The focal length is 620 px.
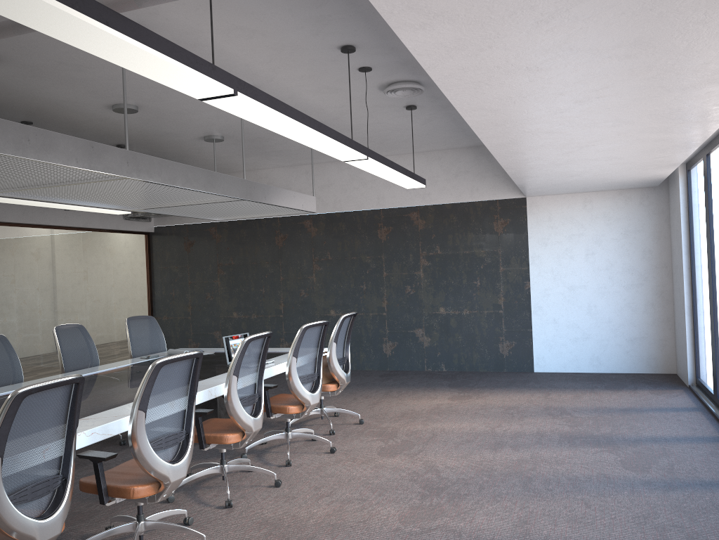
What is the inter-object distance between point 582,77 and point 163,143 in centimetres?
615

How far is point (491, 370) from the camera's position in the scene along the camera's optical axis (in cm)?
925

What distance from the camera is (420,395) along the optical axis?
774cm

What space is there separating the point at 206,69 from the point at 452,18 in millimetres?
1105

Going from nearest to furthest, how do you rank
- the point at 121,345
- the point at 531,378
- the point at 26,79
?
the point at 26,79 < the point at 531,378 < the point at 121,345

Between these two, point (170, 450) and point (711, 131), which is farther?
point (711, 131)

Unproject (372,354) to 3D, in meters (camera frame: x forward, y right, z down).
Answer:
(9.86, 0.21, 1.33)

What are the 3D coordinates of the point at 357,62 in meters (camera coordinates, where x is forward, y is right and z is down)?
(5.30, -0.02, -1.77)

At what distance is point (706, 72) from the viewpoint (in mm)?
3287

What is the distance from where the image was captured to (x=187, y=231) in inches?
432

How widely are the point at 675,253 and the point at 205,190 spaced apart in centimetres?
607

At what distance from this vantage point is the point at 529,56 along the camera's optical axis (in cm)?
292

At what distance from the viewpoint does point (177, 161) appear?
30.8 ft

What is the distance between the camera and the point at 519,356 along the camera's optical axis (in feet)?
29.9

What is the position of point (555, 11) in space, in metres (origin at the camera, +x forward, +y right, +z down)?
(2.41, 0.76, -1.00)

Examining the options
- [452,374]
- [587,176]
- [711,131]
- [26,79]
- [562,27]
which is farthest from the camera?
[452,374]

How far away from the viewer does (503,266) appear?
9173 mm

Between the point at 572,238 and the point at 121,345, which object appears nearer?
the point at 572,238

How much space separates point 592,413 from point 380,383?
308cm

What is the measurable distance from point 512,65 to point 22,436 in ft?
9.30

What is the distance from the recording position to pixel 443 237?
9.46 metres

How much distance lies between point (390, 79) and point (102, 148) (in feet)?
9.14
